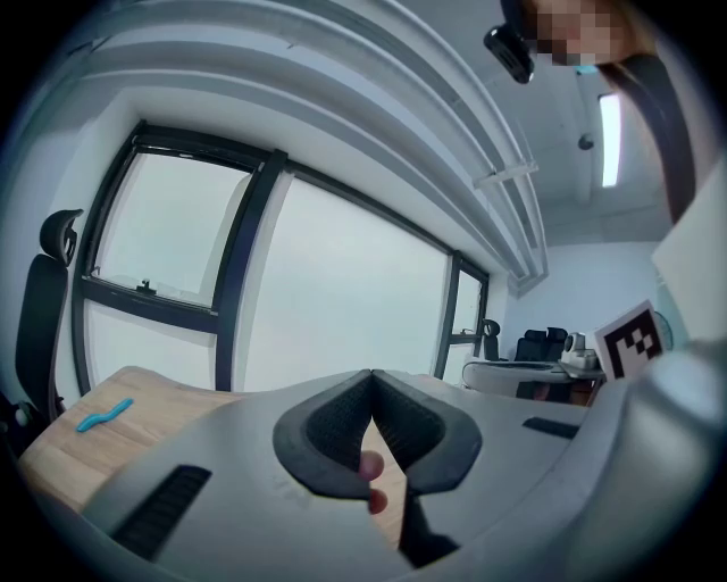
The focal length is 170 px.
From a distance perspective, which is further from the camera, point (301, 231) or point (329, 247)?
point (329, 247)

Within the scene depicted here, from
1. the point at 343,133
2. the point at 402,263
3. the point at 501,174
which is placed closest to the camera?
the point at 343,133

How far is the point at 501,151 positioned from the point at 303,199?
112.3cm

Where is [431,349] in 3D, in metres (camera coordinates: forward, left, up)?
(1.498, -0.601, -0.568)

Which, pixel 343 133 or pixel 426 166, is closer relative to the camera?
pixel 343 133

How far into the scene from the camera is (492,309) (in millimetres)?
1918

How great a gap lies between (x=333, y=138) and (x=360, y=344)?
3.750 ft

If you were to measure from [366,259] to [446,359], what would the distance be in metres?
1.23

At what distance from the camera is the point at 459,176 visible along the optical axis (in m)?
0.93

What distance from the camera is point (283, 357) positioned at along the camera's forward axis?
2.719ft

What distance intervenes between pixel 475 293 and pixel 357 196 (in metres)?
1.82

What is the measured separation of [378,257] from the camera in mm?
1147

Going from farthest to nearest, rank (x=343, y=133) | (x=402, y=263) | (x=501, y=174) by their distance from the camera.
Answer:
(x=402, y=263) → (x=501, y=174) → (x=343, y=133)

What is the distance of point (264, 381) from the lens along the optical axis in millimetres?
768

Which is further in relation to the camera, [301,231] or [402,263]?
[402,263]

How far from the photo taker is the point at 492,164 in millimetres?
748

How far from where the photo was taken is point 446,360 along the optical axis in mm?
1492

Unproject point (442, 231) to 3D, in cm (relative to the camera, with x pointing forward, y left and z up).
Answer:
(127.7, -60.9, 46.6)

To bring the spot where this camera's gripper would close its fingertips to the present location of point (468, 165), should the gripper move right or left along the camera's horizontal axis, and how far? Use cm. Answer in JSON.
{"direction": "right", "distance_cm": 59.1}

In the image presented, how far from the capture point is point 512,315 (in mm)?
2236

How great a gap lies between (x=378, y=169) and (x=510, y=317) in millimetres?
2732

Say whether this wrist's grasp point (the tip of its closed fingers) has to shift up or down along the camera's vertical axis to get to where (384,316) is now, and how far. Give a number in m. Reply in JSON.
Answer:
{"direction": "down", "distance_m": 0.140}

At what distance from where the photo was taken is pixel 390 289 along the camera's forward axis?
1.21 metres

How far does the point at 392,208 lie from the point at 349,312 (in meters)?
0.77

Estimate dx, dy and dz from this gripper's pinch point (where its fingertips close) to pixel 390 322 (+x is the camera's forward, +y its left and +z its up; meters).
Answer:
(1.103, -0.160, -0.187)

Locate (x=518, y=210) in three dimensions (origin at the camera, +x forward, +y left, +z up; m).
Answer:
(1.053, -1.238, 0.639)

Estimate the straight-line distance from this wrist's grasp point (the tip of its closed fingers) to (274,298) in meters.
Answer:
0.85
